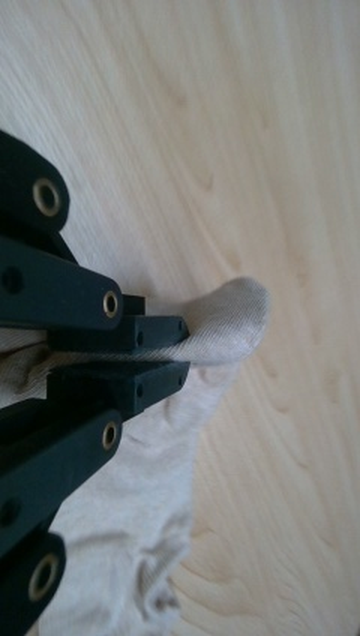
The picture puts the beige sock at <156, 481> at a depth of 17.5cm.
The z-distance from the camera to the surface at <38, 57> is 12.5cm.
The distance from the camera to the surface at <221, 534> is 21.0cm.
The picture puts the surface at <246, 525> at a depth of 22.6cm.
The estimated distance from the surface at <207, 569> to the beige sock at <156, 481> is 8.3cm.
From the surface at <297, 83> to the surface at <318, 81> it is 2.9cm.
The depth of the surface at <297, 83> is 22.4cm.
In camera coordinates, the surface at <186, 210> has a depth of 17.4cm.
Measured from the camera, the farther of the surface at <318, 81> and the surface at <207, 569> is the surface at <318, 81>.
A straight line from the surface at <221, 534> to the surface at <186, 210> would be 20.3cm long.
